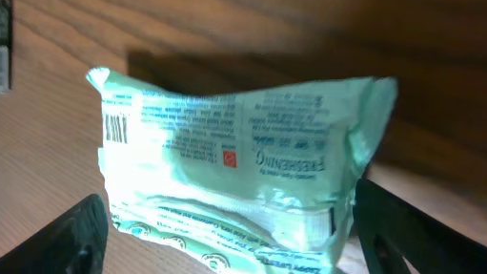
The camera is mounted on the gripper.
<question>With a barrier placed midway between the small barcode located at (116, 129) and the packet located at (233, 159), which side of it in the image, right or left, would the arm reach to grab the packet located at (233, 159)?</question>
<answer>Right.</answer>
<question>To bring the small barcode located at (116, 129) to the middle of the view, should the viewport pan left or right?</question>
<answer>Left.</answer>
